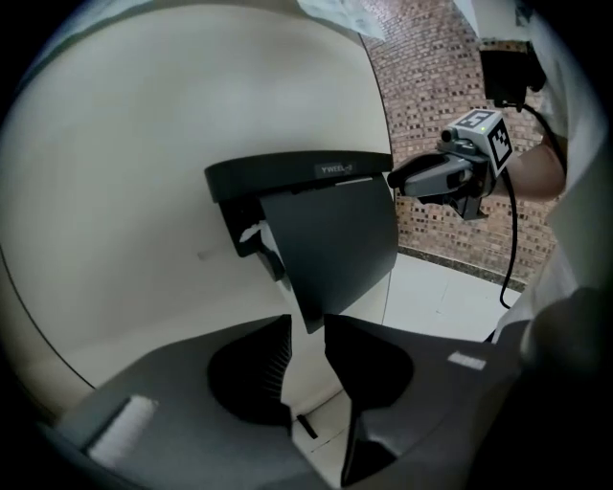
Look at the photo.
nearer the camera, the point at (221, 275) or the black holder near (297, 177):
the black holder near (297, 177)
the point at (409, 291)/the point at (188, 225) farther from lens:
the point at (409, 291)
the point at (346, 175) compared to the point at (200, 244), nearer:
the point at (346, 175)
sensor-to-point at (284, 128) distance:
16.7 cm
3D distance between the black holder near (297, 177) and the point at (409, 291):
201.5 cm
